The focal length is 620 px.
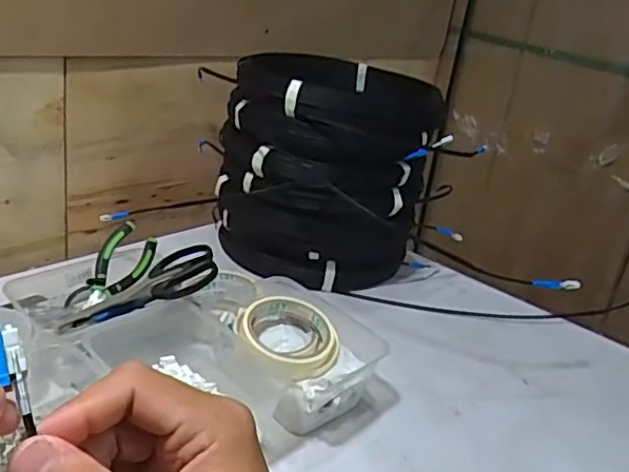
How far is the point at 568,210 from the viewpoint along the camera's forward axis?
53.63 inches

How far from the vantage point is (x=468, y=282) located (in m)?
0.916

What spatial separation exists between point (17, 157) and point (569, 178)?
3.519ft

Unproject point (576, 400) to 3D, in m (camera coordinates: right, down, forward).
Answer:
(0.279, 0.176, 0.671)

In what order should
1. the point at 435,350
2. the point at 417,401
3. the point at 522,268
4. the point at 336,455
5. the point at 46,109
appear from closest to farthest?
the point at 336,455 < the point at 417,401 < the point at 435,350 < the point at 46,109 < the point at 522,268

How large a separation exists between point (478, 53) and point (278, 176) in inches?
35.08

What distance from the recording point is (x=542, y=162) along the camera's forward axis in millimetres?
1385

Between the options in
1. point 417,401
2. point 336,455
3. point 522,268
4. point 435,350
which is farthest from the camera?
point 522,268

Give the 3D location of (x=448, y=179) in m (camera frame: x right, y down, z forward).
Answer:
(0.337, -0.142, 1.578)

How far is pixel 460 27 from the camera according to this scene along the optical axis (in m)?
1.458

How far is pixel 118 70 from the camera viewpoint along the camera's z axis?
2.952 ft

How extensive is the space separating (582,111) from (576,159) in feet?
0.328

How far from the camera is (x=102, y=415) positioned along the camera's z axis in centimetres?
22.8

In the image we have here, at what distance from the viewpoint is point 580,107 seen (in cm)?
129.3

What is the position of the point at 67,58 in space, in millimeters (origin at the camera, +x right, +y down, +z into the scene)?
(-336, -242, 830)

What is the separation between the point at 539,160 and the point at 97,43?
0.967m

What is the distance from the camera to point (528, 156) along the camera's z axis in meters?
1.407

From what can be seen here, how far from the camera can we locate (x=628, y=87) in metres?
1.273

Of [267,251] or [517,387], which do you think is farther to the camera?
[267,251]

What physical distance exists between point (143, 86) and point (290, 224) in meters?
0.353

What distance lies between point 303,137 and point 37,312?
352 mm

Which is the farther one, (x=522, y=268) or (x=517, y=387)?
(x=522, y=268)
